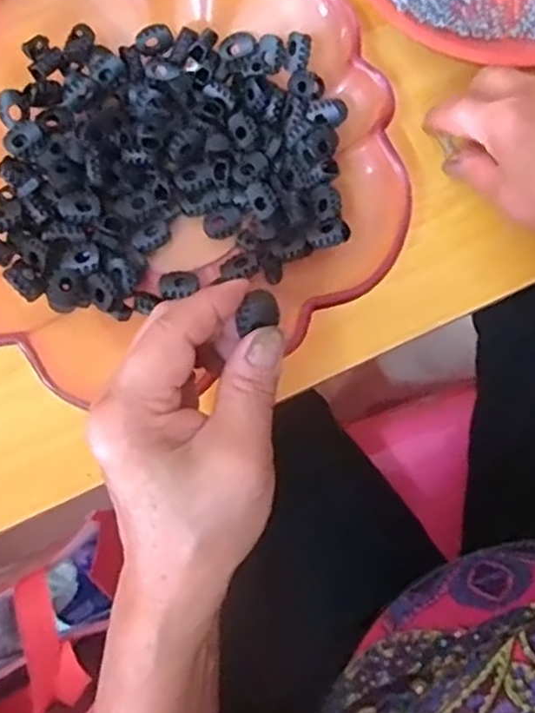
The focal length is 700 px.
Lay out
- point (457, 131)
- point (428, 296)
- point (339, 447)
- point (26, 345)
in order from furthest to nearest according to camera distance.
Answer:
point (339, 447), point (428, 296), point (457, 131), point (26, 345)

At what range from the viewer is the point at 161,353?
25.3 cm

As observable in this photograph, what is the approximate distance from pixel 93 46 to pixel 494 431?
1.267ft

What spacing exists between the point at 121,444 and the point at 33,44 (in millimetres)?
258

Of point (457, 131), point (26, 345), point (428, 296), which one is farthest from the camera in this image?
point (428, 296)

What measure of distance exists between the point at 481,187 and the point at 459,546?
0.288 m

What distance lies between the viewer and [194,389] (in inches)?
12.34

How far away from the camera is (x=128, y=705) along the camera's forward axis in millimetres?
268

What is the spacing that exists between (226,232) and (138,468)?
0.590ft

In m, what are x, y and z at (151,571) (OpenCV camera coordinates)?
(-0.041, 0.075, 0.259)

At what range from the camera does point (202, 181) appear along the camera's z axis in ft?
1.247

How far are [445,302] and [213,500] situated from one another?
0.208 m

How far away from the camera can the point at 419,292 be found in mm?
396

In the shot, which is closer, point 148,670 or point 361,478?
point 148,670

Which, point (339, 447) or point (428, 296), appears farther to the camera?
point (339, 447)

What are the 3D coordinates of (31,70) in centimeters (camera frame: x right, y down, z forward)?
(-13.2, -16.1, 38.2)

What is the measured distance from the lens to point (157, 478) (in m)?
0.244

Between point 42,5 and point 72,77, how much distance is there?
40mm

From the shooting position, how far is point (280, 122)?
0.388m

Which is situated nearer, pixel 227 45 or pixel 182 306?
pixel 182 306

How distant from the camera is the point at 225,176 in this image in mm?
382

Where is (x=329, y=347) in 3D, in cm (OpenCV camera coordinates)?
(3.5, -0.6, 39.0)

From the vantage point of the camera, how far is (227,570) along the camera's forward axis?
0.871 feet
